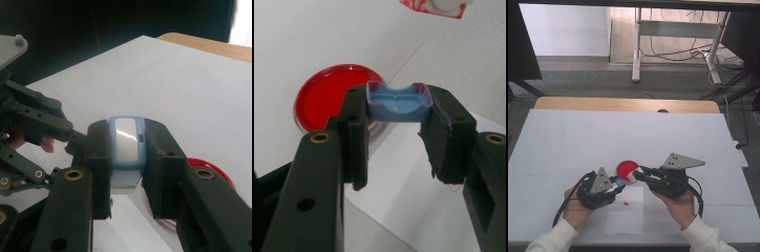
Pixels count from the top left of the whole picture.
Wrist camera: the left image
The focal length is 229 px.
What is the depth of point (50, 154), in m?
0.315
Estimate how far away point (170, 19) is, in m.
1.397
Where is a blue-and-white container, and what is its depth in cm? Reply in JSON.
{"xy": [126, 143], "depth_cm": 8.8}
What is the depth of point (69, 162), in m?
0.297
